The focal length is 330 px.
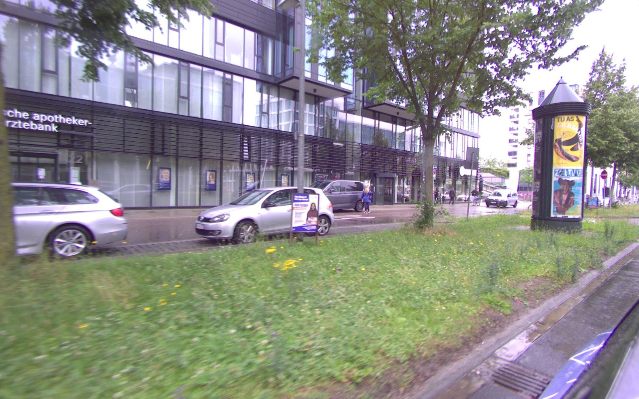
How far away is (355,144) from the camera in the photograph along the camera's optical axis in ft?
86.2

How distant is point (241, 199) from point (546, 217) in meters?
10.5

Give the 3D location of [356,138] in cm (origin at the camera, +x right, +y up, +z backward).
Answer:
(351, 472, -2805)

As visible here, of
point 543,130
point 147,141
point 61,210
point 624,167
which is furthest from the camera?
point 624,167

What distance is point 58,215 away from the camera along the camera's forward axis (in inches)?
243

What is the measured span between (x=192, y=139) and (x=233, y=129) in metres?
2.57

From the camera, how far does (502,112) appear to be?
11424mm

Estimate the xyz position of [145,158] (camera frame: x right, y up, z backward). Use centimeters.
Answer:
(-898, 189, -1745)

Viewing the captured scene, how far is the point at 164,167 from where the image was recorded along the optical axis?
17.9 metres

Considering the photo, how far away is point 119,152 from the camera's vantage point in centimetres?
1640

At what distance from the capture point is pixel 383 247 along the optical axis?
761 cm

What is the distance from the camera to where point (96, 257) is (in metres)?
5.71

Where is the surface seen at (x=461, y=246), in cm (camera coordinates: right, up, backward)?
(351, -117, -795)

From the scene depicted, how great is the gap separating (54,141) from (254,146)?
32.4 ft

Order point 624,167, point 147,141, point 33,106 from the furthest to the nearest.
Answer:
point 624,167 → point 147,141 → point 33,106

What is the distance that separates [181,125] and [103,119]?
3818 millimetres

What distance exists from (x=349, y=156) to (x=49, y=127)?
18443 millimetres

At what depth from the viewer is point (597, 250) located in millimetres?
7290

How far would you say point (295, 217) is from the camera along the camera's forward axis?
766 cm

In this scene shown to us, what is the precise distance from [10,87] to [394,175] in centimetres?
2721

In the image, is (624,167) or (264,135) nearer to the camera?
(264,135)

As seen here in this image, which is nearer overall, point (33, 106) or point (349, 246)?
point (349, 246)

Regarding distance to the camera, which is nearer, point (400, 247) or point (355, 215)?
point (400, 247)
